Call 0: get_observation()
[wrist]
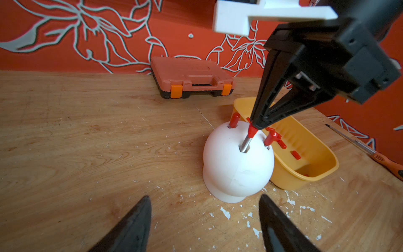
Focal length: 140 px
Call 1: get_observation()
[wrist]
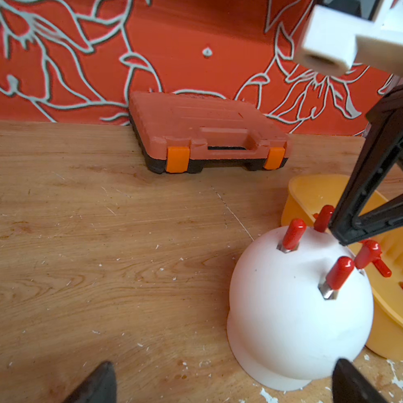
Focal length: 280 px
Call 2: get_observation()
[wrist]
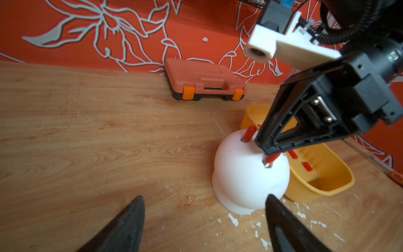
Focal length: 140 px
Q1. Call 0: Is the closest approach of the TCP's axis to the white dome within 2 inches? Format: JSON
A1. {"answer": false}

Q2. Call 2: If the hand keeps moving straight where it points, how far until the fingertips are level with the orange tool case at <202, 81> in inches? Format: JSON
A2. {"answer_in": 15.5}

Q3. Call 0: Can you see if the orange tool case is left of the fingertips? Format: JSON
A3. {"answer": true}

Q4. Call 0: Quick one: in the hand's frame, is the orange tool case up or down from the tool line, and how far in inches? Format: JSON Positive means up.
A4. {"up_in": 0.3}

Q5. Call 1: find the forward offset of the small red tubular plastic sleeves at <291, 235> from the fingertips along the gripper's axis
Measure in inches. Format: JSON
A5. {"answer_in": 4.3}

